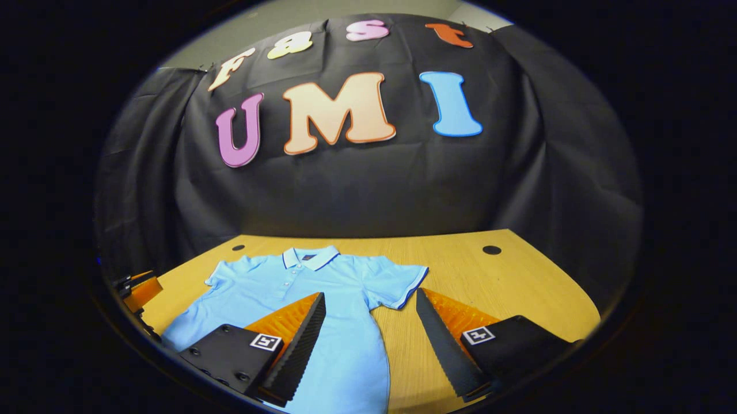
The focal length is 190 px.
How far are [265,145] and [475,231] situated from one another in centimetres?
84.3

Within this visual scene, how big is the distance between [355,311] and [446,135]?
595mm

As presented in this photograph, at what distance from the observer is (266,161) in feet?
1.870

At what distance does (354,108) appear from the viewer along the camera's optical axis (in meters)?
0.519

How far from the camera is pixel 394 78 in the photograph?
484mm

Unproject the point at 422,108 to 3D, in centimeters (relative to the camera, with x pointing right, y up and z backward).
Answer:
(18.3, 39.0, -49.9)

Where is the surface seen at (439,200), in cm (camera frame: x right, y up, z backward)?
(23.3, 4.4, -56.7)

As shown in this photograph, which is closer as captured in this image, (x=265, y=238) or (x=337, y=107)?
(x=337, y=107)

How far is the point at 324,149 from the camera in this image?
55.3 cm

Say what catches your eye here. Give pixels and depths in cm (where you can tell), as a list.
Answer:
- wooden table (518, 282)
- whole light blue shirt (322, 287): 35.9 cm
- sleeve (397, 282): 36.3 cm

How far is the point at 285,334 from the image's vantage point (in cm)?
7.4

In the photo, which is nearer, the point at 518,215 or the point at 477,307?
the point at 477,307

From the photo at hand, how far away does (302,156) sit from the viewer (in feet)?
1.847

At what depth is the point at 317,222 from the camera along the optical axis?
64.3 centimetres

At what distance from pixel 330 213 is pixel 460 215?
448 millimetres

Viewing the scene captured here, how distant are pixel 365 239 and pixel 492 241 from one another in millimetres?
426

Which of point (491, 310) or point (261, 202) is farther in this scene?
point (261, 202)

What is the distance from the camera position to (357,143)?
542 millimetres
